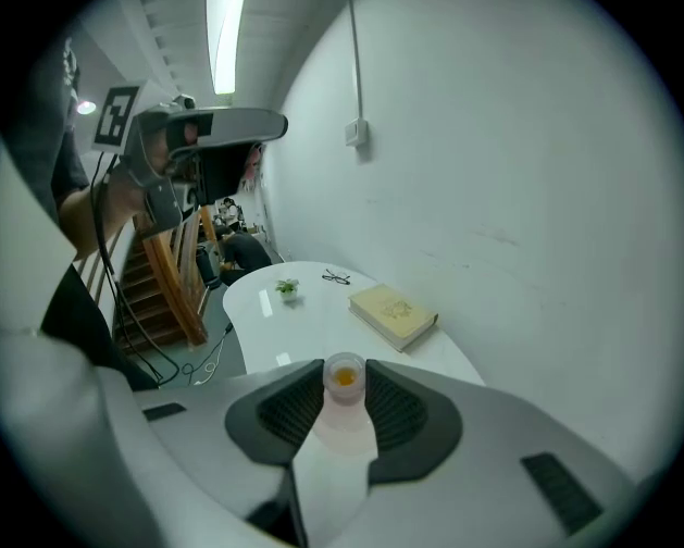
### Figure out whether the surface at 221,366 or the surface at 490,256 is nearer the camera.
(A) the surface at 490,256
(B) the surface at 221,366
A

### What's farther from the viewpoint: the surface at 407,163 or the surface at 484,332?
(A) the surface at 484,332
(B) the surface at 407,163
B

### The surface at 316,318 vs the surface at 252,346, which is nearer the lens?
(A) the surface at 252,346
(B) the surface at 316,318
A

